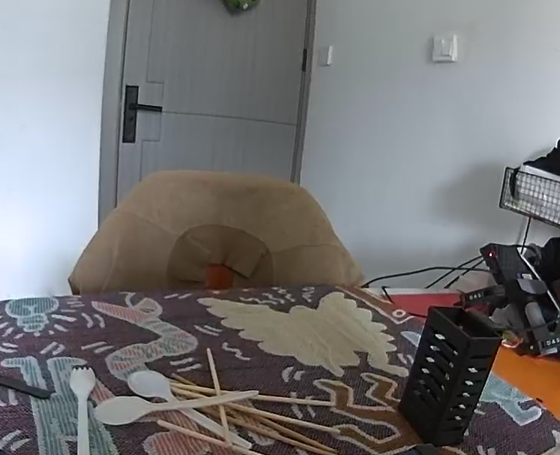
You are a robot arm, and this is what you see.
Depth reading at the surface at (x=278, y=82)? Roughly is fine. 2.0 m
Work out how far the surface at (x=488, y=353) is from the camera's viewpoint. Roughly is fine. 0.4 m
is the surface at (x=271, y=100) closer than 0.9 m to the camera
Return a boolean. False
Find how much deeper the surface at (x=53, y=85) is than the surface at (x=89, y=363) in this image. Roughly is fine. 1.1 m
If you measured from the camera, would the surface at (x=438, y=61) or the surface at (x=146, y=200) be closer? The surface at (x=146, y=200)
